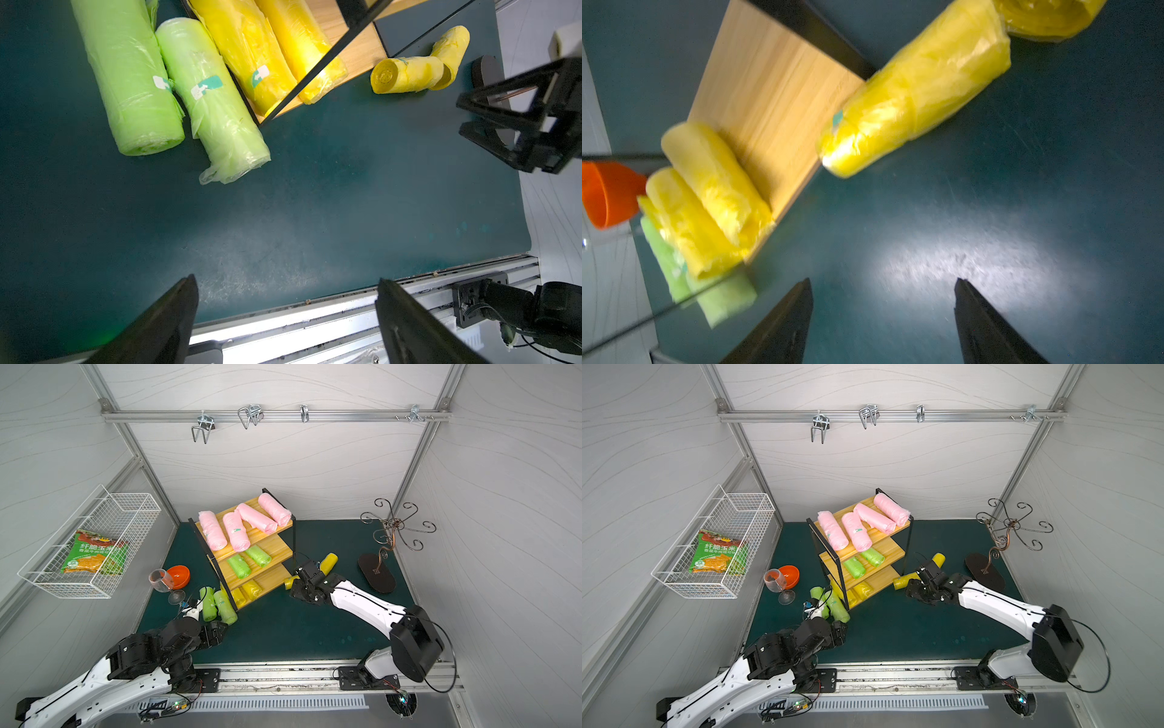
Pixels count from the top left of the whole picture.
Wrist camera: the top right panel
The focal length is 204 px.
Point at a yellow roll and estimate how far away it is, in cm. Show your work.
Location: (915, 98)
Endpoints: (889, 61), (941, 123)
Apparent size = sqrt((941 - 889)^2 + (123 - 61)^2) = 81 px
Physical size ≈ 5.2 cm
Distance from the camera = focal length * physical size / apparent size = 204 * 5.2 / 81 = 13.1 cm
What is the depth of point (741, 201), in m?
0.205
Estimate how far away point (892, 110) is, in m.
0.135
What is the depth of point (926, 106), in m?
0.131
